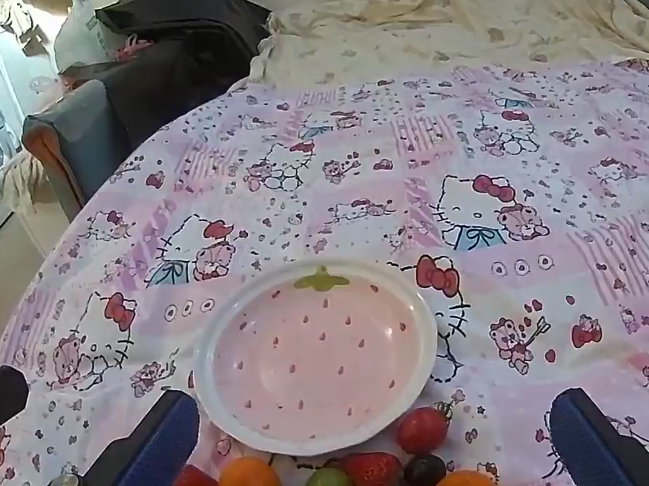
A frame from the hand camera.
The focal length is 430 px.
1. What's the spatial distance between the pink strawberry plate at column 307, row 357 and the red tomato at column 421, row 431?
12.8 centimeters
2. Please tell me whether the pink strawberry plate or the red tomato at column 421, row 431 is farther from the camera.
The pink strawberry plate
